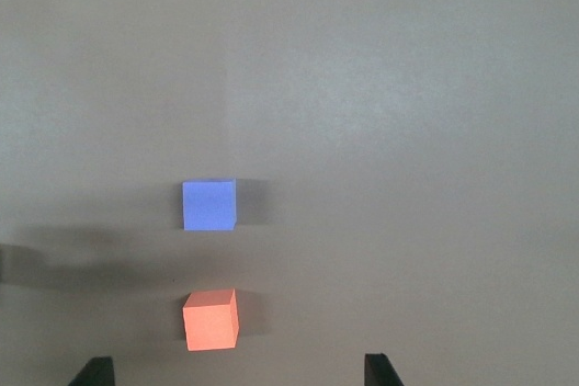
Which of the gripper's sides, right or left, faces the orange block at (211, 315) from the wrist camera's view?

left

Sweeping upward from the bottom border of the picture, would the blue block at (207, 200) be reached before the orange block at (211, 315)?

no

